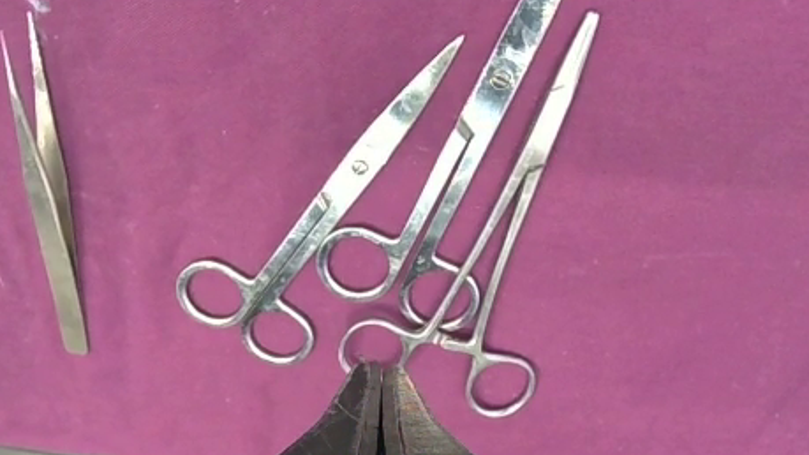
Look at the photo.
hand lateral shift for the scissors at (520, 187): 4.0 cm to the right
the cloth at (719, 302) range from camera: 21.6 cm
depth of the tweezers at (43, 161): 22.3 cm
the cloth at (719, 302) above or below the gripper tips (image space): above
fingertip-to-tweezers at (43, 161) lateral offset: 11.0 cm to the left
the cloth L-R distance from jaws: 10.5 cm to the right
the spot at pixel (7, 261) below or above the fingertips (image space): above
